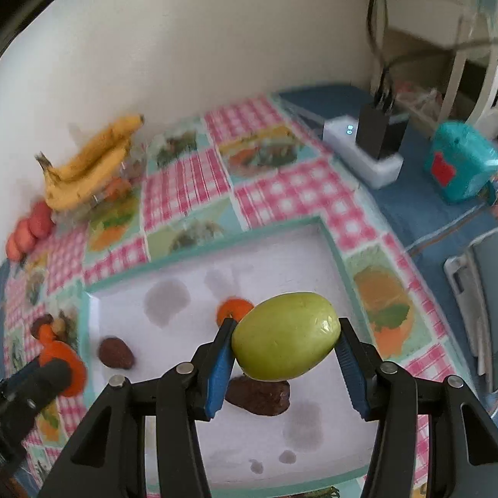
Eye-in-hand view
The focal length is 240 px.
**If air were blown at the power strip from the outside inward toward the photo's middle, which way would the power strip be pushed, left or right?
Options: left | right**
left

**Which side of the image, right or left, is nearer to the power strip?
Options: left | right**
right

**If a loop walks image rows from top to bottom, which of the green fruit at (288, 332) or the power strip does it hit last?
Options: the power strip | the green fruit**
the green fruit

